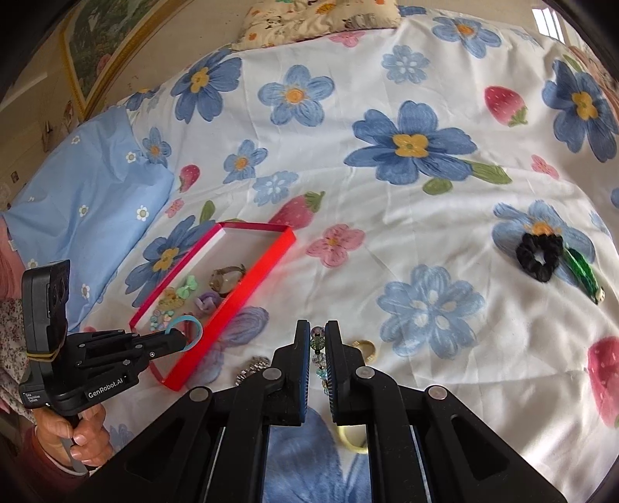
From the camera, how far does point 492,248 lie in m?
0.219

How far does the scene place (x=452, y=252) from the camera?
0.243m

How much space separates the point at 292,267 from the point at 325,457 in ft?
0.793

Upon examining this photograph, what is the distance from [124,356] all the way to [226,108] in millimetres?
624

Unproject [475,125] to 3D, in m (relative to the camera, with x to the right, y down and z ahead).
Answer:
(0.364, -0.316, 0.375)

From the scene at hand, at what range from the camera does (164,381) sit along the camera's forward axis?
21.4 cm

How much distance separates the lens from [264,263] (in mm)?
324

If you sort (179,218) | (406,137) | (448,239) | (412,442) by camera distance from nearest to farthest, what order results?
(412,442), (448,239), (406,137), (179,218)

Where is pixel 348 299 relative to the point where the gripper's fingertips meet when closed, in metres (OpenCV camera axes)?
(0.036, 0.001, 0.127)

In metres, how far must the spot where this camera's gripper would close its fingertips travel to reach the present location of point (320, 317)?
0.123

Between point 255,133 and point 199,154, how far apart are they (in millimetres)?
220

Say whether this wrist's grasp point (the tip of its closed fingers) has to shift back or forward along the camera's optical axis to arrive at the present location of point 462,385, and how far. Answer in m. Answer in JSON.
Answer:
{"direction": "forward", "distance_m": 0.019}

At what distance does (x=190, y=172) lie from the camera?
2.206ft

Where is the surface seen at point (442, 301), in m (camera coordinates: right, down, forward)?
(0.130, 0.037, 0.215)

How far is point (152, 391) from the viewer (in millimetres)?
221

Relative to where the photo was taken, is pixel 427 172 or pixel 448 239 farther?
pixel 427 172

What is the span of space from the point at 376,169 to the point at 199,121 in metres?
0.529

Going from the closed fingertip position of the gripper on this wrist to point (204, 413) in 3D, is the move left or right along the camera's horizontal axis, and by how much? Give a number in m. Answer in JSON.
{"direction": "left", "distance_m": 0.032}

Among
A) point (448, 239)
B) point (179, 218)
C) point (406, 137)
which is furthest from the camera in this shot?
point (179, 218)

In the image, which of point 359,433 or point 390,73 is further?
point 390,73

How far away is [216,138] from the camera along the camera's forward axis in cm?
57.5

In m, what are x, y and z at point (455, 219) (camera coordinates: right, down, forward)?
(0.189, -0.061, 0.274)

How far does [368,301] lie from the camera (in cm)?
24.4

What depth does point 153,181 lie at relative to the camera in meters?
0.646

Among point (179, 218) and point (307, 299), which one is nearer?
point (307, 299)

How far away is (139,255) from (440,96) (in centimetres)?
87.3

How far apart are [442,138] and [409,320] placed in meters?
0.406
